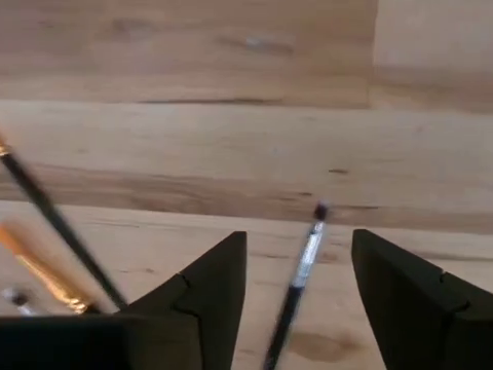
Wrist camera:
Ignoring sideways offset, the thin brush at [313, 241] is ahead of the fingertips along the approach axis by 0.02 metres.
